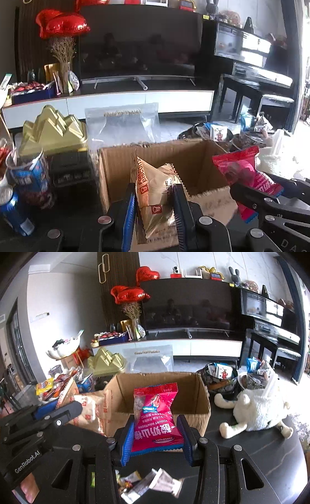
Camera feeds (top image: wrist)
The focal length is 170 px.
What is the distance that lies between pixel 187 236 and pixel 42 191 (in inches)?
14.06

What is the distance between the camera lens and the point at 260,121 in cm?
57.9

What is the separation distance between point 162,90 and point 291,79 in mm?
1743

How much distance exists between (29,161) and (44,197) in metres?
0.102

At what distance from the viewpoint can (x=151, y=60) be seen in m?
1.567

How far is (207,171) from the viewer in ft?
1.204

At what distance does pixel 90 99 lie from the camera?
4.153 feet

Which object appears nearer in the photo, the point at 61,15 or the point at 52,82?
the point at 61,15

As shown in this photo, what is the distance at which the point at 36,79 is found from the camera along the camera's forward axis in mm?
1305

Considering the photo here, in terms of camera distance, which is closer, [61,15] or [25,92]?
[61,15]

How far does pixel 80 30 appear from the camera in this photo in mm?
1072

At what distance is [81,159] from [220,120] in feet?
5.962

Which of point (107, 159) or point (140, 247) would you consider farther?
point (107, 159)

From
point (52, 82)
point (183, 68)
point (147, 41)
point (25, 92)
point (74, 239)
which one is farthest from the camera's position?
point (183, 68)

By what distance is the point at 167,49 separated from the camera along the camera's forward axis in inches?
61.14

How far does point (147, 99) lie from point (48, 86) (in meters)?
0.835

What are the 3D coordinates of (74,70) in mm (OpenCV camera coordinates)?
(-722, -522, 1362)

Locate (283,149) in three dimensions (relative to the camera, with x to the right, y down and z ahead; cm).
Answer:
(41.0, 6.3, 42.6)

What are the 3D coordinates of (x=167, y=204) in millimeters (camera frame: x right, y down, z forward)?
(8, 53, 108)

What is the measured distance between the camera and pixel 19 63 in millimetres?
1221

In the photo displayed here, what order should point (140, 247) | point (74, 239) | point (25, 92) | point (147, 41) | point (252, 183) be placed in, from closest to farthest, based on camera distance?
point (74, 239) < point (252, 183) < point (140, 247) < point (25, 92) < point (147, 41)

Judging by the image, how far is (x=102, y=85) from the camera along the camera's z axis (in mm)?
1470

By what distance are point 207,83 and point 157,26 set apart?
0.768 meters
